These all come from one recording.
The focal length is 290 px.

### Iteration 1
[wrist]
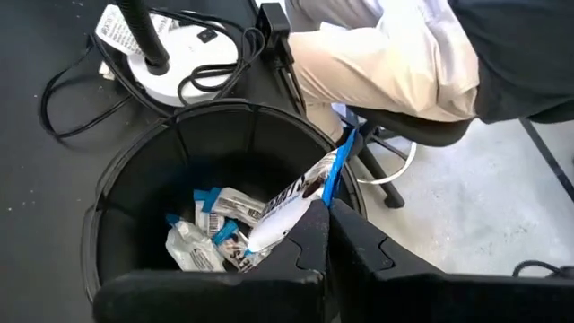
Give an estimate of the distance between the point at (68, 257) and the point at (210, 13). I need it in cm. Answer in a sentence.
The actual distance between the point at (68, 257) and the point at (210, 13) is close to 34.1 centimetres.
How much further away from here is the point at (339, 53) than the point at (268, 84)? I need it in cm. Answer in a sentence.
Along the depth axis, the point at (339, 53) lies beyond the point at (268, 84) by 17.0 centimetres.
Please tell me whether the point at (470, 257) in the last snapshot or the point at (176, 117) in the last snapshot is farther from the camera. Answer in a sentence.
Looking at the point at (470, 257) in the last snapshot and the point at (176, 117) in the last snapshot, the one further back is the point at (470, 257) in the last snapshot.

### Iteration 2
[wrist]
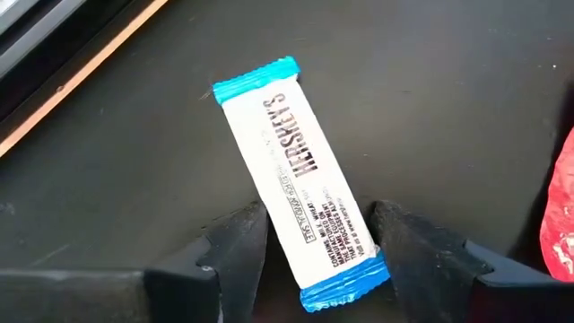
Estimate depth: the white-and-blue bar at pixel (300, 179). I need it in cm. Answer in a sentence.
Relative to the camera, the white-and-blue bar at pixel (300, 179) sits at a depth of 9.6 centimetres.
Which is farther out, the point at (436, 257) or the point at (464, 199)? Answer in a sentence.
Between the point at (436, 257) and the point at (464, 199), the more distant from the lens is the point at (464, 199).

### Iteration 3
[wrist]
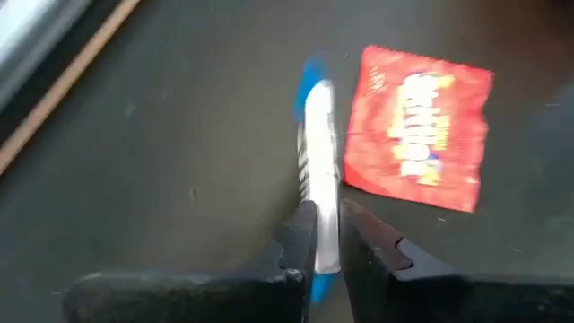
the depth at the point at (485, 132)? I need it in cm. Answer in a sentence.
The depth of the point at (485, 132) is 16.7 centimetres.
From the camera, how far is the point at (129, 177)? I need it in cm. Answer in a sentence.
The range from the camera to the point at (129, 177) is 16.5 centimetres.
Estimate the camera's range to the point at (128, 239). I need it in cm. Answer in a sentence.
The point at (128, 239) is at a depth of 16.0 centimetres.

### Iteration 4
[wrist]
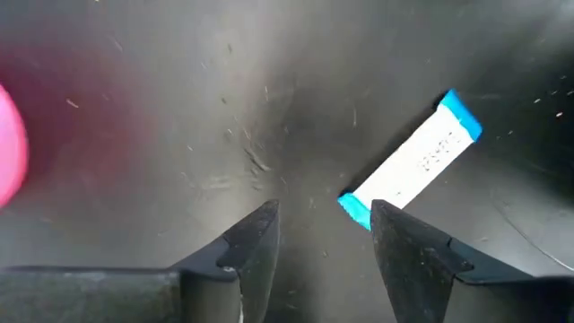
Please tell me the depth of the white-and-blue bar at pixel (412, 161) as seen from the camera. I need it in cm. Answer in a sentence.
The distance from the camera to the white-and-blue bar at pixel (412, 161) is 18.2 centimetres.
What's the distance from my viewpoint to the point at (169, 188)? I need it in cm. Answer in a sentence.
From where the picture was taken, the point at (169, 188) is about 18.3 centimetres away.
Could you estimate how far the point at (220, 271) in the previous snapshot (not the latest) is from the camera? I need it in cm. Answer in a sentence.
Relative to the camera, the point at (220, 271) in the previous snapshot (not the latest) sits at a depth of 15.7 centimetres.
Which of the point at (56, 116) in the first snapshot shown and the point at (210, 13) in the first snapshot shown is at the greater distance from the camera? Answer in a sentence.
Between the point at (56, 116) in the first snapshot shown and the point at (210, 13) in the first snapshot shown, the greater distance from the camera belongs to the point at (210, 13) in the first snapshot shown.
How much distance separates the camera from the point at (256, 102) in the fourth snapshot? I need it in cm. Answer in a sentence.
The point at (256, 102) in the fourth snapshot sits 17.2 centimetres from the camera.
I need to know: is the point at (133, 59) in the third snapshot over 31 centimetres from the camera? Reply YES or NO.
NO
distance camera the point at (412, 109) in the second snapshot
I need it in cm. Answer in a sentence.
Along the camera's viewing axis, the point at (412, 109) in the second snapshot is 10.0 centimetres out.
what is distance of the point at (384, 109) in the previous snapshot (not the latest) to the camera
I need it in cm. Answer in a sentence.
The point at (384, 109) in the previous snapshot (not the latest) lies at roughly 16.6 centimetres from the camera.
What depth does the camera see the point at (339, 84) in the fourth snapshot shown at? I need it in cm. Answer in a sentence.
The distance from the camera to the point at (339, 84) in the fourth snapshot shown is 17.2 centimetres.
